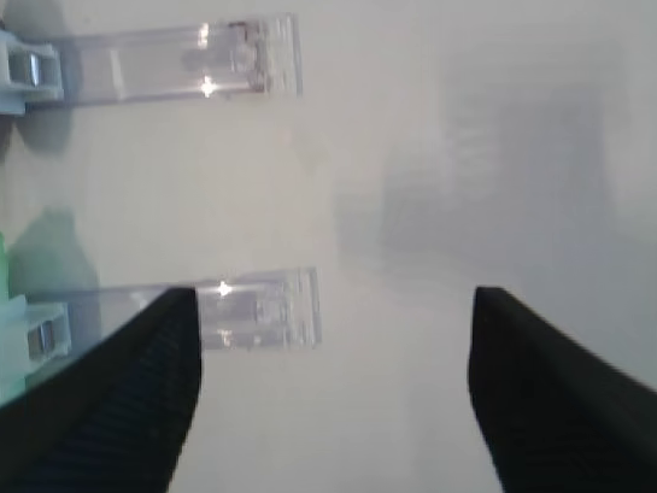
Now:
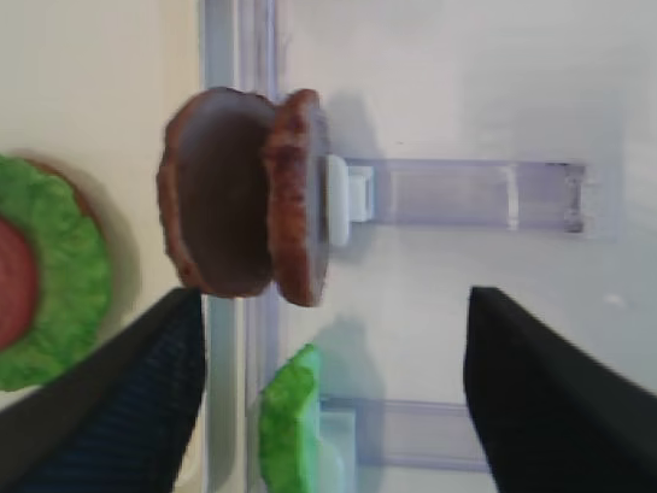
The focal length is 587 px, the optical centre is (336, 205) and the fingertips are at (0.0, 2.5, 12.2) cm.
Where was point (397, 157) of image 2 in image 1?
[84, 34]
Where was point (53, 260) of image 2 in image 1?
out of view
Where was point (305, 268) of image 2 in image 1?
out of view
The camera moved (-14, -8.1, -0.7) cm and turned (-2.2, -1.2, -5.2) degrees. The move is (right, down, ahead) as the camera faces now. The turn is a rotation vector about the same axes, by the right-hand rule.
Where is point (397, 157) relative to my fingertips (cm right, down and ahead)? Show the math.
Same point in image 1: (84, 34)
Lens distortion: small
With the camera's turn undone = (84, 34) rotated by (2.2, 1.2, 5.2) degrees = (113, -11)
Shift in x = 113 - 397 = -284 px
Pixels from centre = 113 - 336 = -223 px
Depth = (focal length · move right - pixels from centre · move ahead) / shift = (587 · (-14) - (-223) · (-0.7)) / (-284) = (-8218 - 156.1) / (-284) = -8374.1 / (-284) = 29.5 cm
Right of the camera = (x - centre x) · depth / focal length = (397 - 336) · 29.5 / 587 = 3.1 cm
Down from the camera = (y - centre y) · depth / focal length = (157 - 205) · 29.5 / 587 = -2.4 cm
Offset = (right, down, depth) - fingertips = (3.1, -2.4, 29.5) - (0.0, 2.5, 12.2) = (3.1, -4.9, 17.3) cm
Would closing now pinch that exact spot? no
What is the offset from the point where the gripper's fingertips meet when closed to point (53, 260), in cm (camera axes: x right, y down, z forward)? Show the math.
Same point in image 1: out of view, so can't triangulate
Depth by eye ≈ 29.1 cm
Right of the camera = (x - centre x) · depth / focal length = (53 - 336) · 29.1 / 587 = -14.0 cm
Down from the camera = (y - centre y) · depth / focal length = (260 - 205) · 29.1 / 587 = 2.7 cm
Offset = (right, down, depth) - fingertips = (-14.0, 2.7, 29.1) - (0.0, 2.5, 12.2) = (-14.0, 0.2, 16.9) cm
Would closing now pinch that exact spot? no
